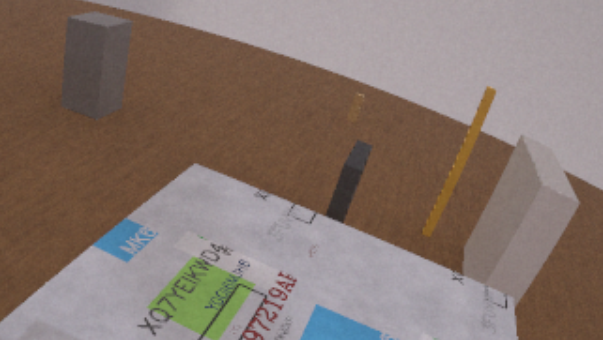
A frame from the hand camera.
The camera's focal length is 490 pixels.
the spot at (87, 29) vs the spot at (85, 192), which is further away That would be the spot at (87, 29).
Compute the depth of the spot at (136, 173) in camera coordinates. It's roughly 7.0ft from the lens.
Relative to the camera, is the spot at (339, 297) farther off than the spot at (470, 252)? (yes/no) No
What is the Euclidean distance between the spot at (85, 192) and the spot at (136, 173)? I get 0.9ft.
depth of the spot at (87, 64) Depth: 7.8ft.
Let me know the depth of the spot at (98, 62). Around 7.7ft.
